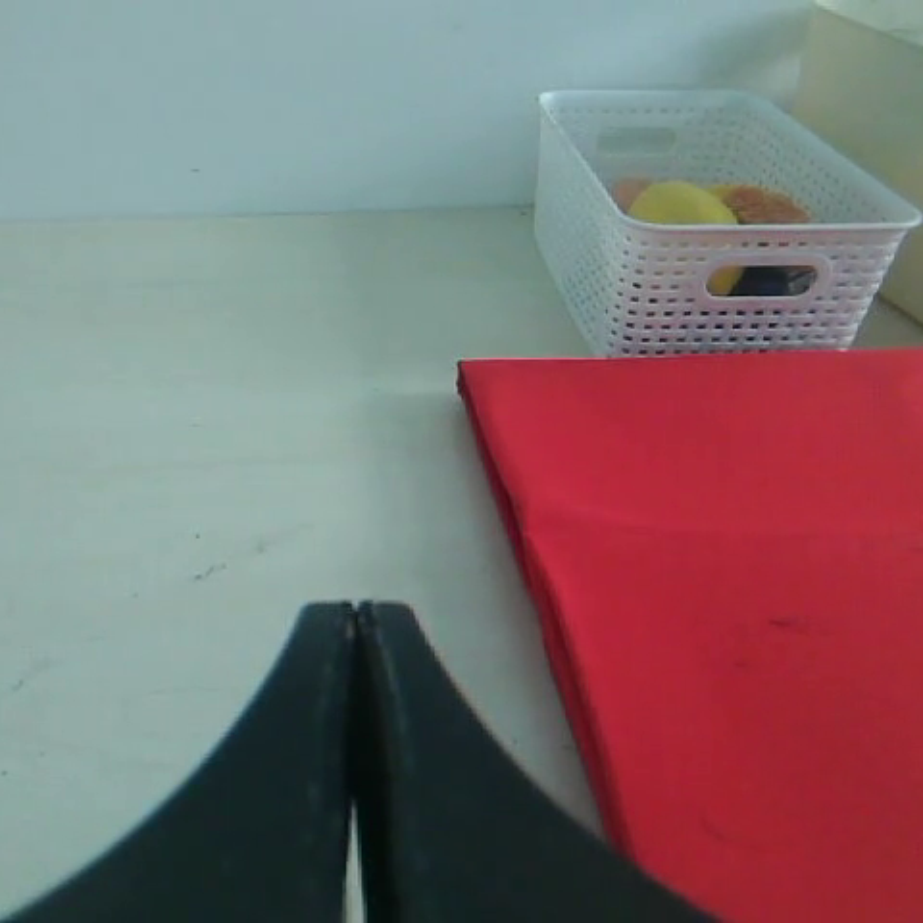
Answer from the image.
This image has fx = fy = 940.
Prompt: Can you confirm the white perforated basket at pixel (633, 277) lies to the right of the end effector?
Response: Yes

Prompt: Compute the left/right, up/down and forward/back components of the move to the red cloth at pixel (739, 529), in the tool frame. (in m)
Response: 0.151 metres right, 0.101 metres down, 0.237 metres forward.

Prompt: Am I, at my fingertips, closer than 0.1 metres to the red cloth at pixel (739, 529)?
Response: No

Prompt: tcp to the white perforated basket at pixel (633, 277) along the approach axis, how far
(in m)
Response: 0.356 metres.

